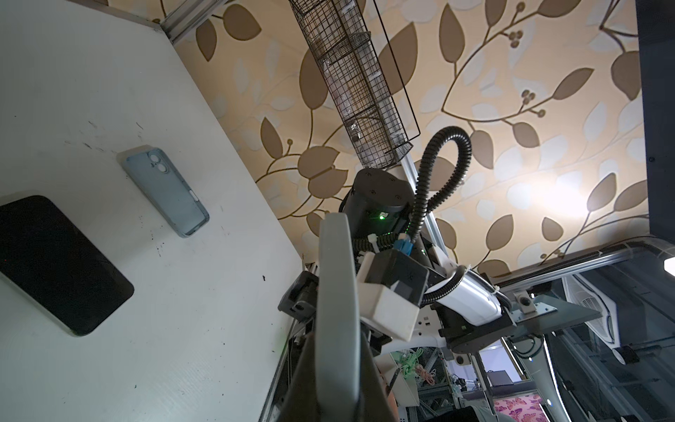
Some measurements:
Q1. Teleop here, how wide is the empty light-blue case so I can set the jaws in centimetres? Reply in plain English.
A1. Measured across, the empty light-blue case comes to 7.7 cm.

